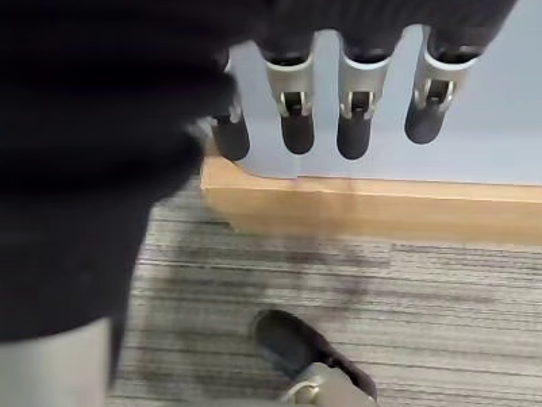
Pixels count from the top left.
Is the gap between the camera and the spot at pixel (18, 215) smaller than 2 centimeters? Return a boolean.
false
